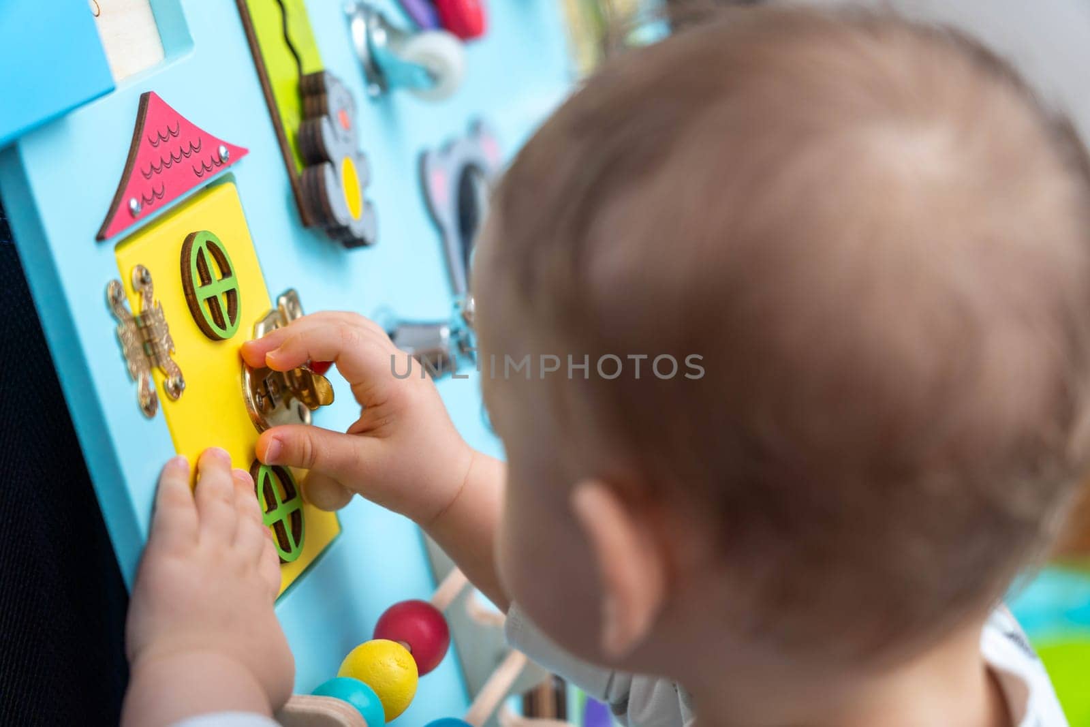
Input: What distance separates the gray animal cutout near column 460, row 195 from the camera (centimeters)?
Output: about 60.5 centimetres
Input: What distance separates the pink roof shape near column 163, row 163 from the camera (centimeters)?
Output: about 38.9 centimetres
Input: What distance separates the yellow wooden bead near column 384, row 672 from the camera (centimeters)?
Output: about 42.5 centimetres
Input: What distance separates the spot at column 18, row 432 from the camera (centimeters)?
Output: about 39.0 centimetres
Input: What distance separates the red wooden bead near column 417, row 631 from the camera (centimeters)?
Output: about 45.4 centimetres
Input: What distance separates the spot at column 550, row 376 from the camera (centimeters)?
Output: about 33.7 centimetres
